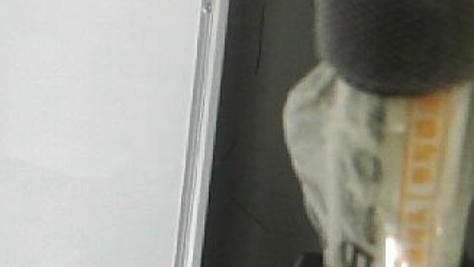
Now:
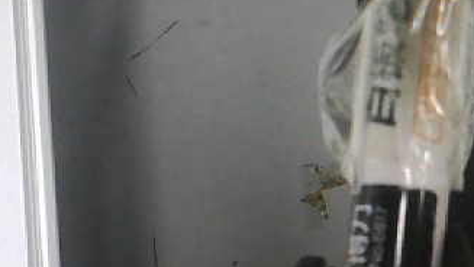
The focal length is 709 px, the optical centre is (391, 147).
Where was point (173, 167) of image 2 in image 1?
out of view
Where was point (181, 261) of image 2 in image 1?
out of view
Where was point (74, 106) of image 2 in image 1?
out of view
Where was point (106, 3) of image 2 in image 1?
out of view
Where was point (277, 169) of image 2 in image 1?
out of view
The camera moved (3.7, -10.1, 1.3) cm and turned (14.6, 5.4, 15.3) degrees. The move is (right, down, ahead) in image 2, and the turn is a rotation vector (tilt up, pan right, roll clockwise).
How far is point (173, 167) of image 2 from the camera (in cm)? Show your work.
Same point in image 1: out of view, so can't triangulate
Depth ≈ 110.4 cm
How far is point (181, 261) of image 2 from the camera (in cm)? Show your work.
Same point in image 1: out of view, so can't triangulate
Depth ≈ 108.0 cm
